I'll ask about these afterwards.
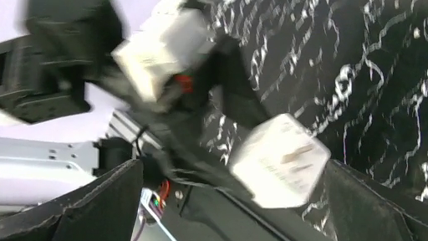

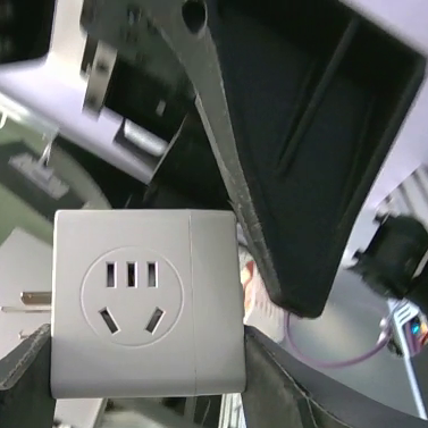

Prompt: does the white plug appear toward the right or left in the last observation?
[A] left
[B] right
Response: A

